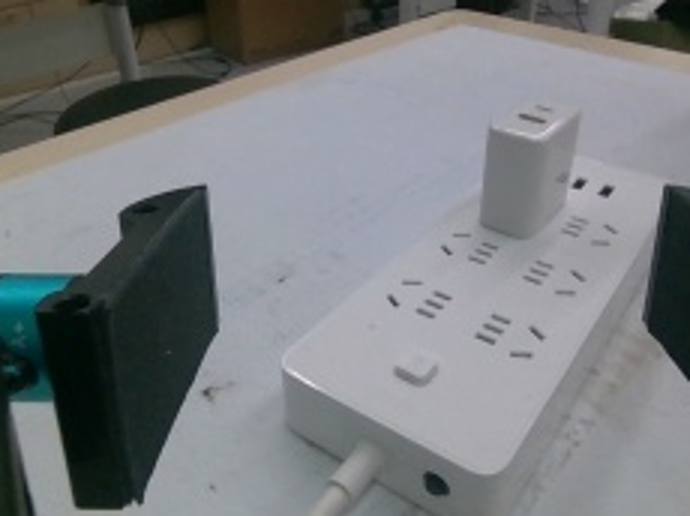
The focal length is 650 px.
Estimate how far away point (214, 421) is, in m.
0.24
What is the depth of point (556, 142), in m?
0.28
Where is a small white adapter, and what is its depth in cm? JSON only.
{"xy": [532, 142], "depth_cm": 26.8}
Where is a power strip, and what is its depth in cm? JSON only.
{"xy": [439, 370], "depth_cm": 22.4}
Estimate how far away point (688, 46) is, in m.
2.18
